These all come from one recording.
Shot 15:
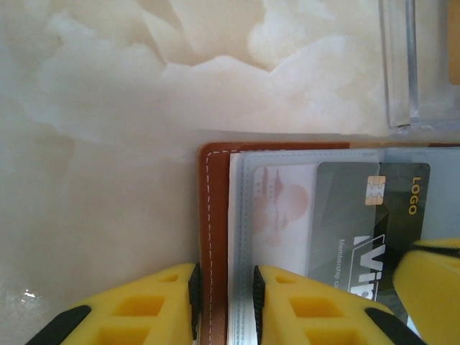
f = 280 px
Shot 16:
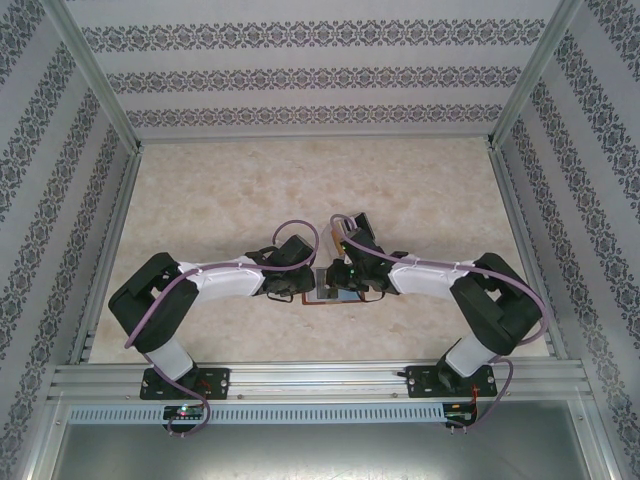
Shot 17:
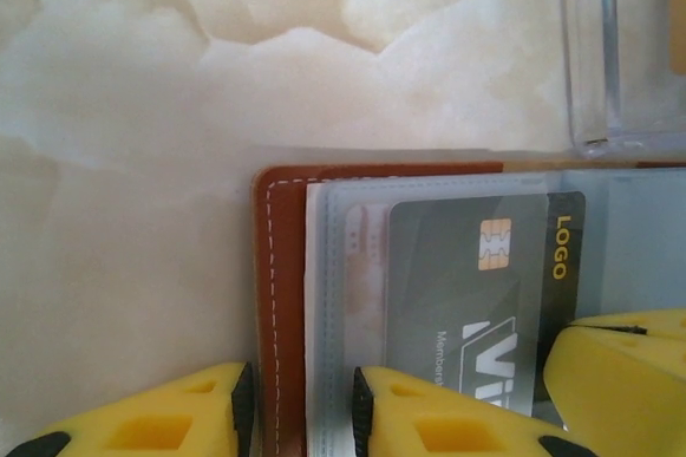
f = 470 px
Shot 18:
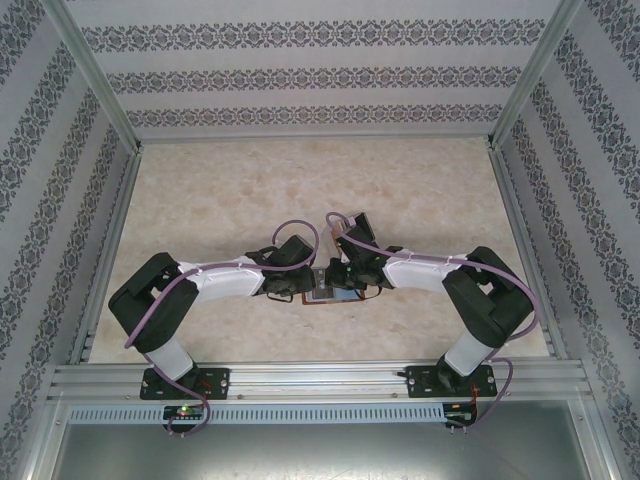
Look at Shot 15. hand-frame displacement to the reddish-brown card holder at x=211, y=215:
Left by 1 cm; up by 2 cm; forward by 0 cm
